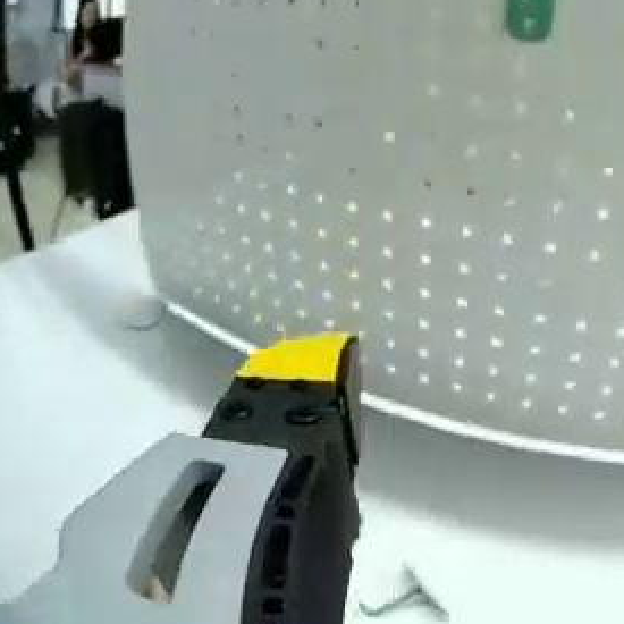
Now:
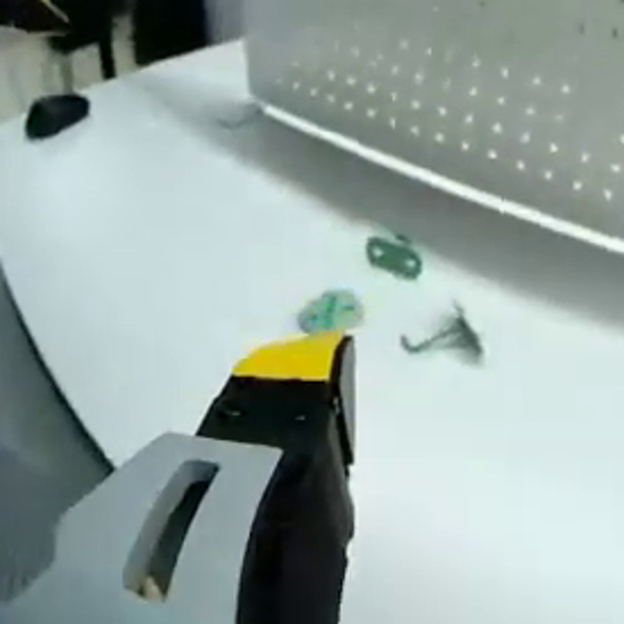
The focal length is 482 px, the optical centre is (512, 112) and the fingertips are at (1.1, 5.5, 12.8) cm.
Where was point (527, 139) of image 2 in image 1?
[463, 335]
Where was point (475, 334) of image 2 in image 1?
[435, 599]
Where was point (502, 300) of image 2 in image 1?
[461, 545]
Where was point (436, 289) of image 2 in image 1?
[384, 545]
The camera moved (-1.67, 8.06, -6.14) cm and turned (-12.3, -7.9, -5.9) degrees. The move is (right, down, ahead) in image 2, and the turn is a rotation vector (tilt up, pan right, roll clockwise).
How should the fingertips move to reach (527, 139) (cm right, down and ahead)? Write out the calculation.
Match in image 1: (463, 335)
Lens distortion: too large to triangulate
Depth ≈ 39.1 cm
Right of the camera = (x − centre x) × depth / focal length = (527 − 512) × 39.1 / 482 = 1.2 cm
Down from the camera = (y − centre y) × depth / focal length = (139 − 112) × 39.1 / 482 = 2.2 cm
From the fingertips = (right, down, depth) − fingertips = (1.2, 2.2, 39.1) − (1.1, 5.5, 12.8) = (0.1, -3.3, 26.3) cm
Is that point where the fingertips would close? no
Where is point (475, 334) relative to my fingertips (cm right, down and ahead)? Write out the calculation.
Match in image 1: (435, 599)
Lens distortion: too large to triangulate
Depth ≈ 27.7 cm
Right of the camera ≈ -2.3 cm
Down from the camera ≈ 13.9 cm
From the fingertips = (right, down, depth) − fingertips = (-2.3, 13.9, 27.7) − (1.1, 5.5, 12.8) = (-3.4, 8.4, 14.9) cm
Is that point where the fingertips would close? no
